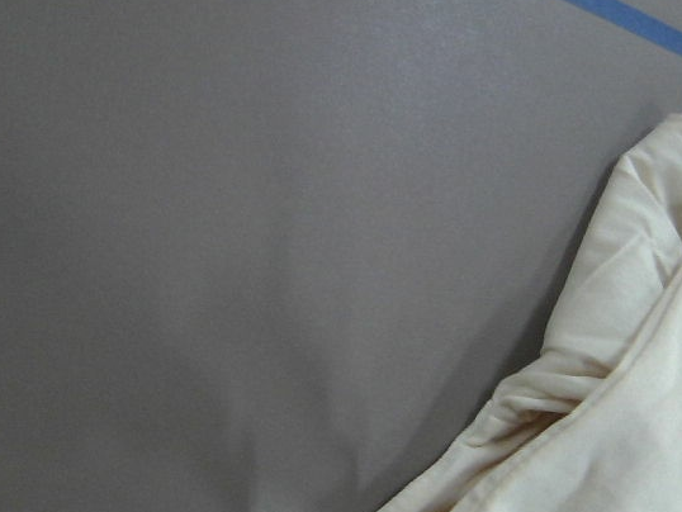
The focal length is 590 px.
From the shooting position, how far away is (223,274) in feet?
0.56

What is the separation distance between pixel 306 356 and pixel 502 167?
0.311 ft

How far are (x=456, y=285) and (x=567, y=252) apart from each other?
4.7cm

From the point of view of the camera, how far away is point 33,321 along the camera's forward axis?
0.504 feet

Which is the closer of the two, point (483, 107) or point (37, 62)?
point (37, 62)

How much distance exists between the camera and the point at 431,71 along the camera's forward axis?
198 millimetres

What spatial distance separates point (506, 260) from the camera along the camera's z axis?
0.669ft

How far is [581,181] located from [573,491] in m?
0.11

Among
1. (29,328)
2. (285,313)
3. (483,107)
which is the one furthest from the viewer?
(483,107)

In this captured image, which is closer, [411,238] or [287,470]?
[287,470]

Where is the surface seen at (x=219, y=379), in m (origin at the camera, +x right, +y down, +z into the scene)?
(-0.035, 0.035, 0.168)

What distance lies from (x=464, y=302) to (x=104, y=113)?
4.90 inches

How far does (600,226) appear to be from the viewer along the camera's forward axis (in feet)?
0.69

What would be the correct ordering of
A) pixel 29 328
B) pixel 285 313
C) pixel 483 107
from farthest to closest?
pixel 483 107
pixel 285 313
pixel 29 328

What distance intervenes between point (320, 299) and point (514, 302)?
0.07 m

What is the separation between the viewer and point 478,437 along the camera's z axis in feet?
0.59

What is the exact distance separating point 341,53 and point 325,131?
1.02 inches

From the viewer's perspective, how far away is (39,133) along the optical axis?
158 millimetres

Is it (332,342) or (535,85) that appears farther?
(535,85)

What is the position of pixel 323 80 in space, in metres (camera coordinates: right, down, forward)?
(-0.005, -0.055, 0.186)

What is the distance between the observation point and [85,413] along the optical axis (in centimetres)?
15.6

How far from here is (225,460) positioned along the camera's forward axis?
0.17m

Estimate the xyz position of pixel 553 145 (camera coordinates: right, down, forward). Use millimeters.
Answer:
(76, -40, 214)
